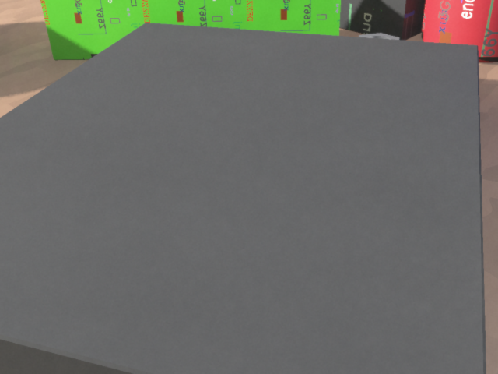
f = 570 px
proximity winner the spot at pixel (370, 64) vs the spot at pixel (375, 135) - the spot at pixel (375, 135)
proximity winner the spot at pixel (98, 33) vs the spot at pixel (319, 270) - the spot at pixel (319, 270)
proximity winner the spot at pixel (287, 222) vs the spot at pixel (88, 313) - the spot at pixel (88, 313)
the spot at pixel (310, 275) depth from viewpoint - 0.160 meters
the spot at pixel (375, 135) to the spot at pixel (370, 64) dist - 0.078 meters
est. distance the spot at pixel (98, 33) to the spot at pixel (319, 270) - 0.278 meters
